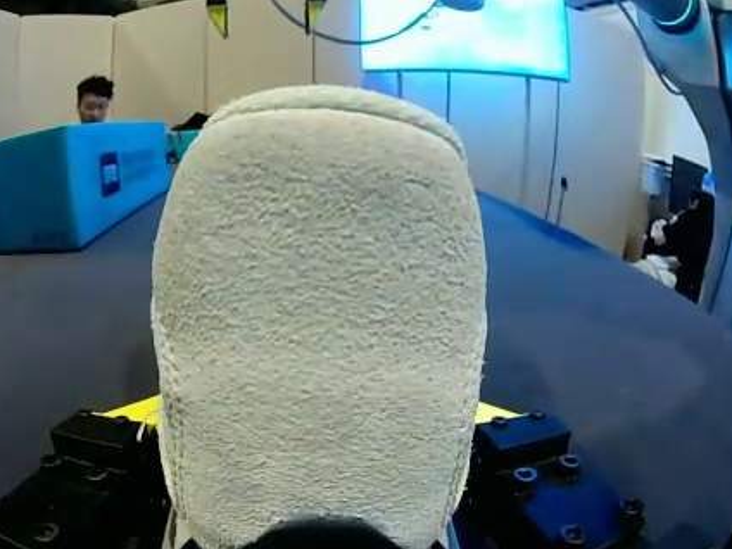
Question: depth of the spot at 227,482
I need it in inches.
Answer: 1.9 in.

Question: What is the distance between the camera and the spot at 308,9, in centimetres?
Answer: 30.3 cm.

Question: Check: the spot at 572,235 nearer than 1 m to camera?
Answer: Yes.

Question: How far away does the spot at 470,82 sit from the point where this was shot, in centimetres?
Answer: 192.8 cm.

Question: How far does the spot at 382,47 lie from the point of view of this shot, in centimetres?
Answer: 160.3 cm.

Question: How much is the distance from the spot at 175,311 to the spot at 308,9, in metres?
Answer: 0.379 m.

